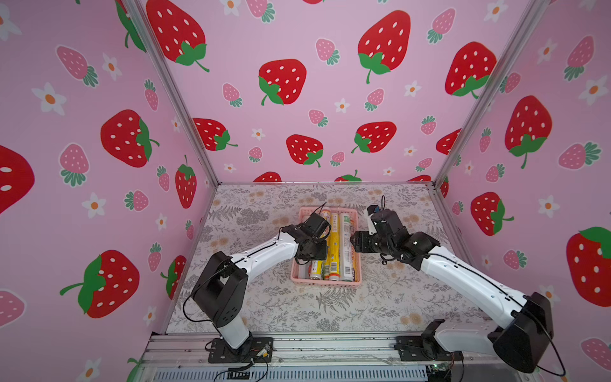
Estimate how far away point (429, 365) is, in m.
0.73
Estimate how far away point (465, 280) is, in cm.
47.1
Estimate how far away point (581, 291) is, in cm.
58.9
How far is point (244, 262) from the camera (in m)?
0.49
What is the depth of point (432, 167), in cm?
120.0
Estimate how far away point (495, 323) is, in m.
0.45
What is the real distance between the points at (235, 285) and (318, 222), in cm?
31.8
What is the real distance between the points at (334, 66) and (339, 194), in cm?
57.3
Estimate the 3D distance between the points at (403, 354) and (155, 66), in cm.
126.6
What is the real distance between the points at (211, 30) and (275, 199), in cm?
69.8
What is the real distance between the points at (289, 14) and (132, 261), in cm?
90.5
